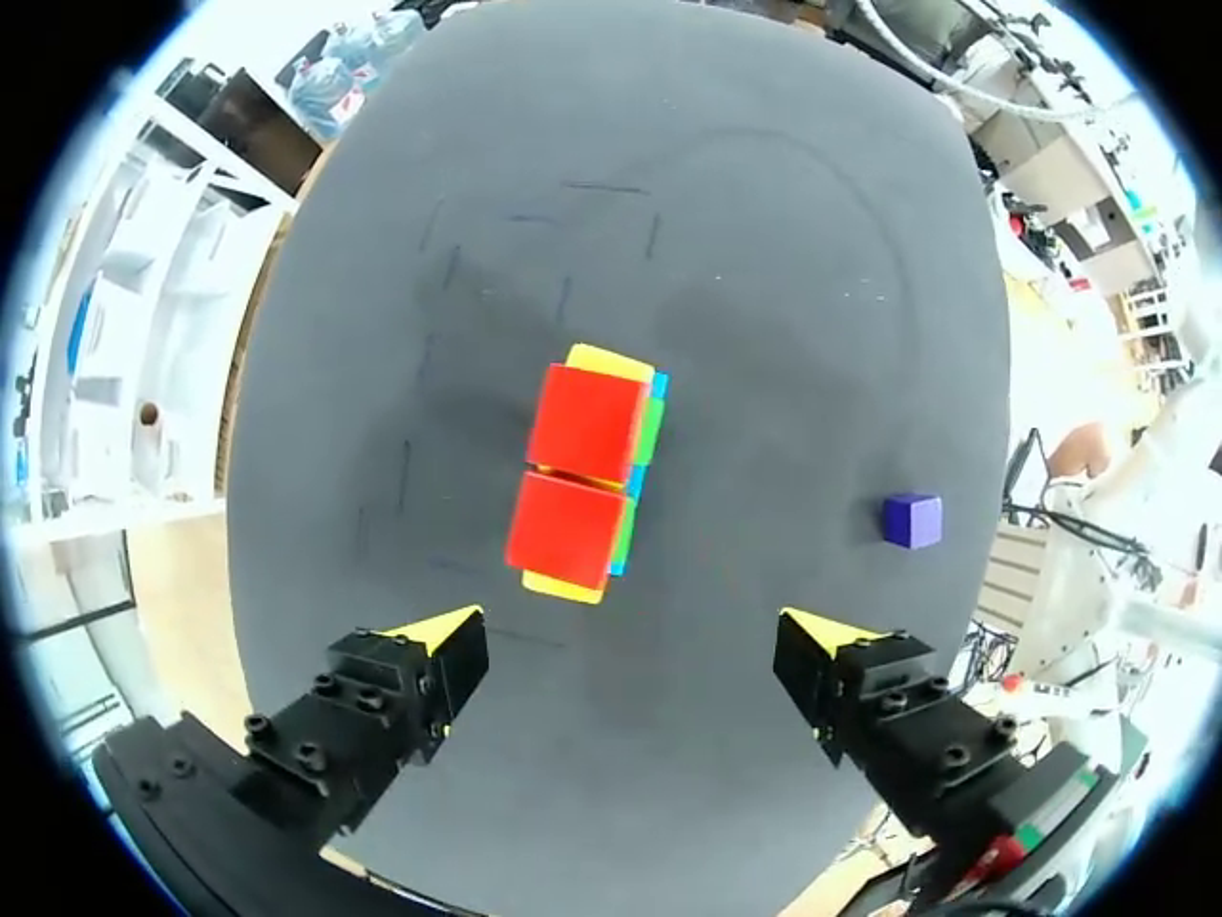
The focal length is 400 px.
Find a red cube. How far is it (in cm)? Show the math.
Pixel: (566, 520)
Edges: (514, 517), (616, 543)
Size in the image = sqrt((616 - 514)**2 + (543 - 517)**2) = 105 px
Real size ~ 3.1 cm
Depth = focal length * real size / size in the image = 400 * 3.1 / 105 = 11.8 cm
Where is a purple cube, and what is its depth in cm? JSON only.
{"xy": [909, 514], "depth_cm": 20.7}
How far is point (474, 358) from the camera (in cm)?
23.1
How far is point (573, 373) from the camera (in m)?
0.12
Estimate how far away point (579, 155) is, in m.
0.23
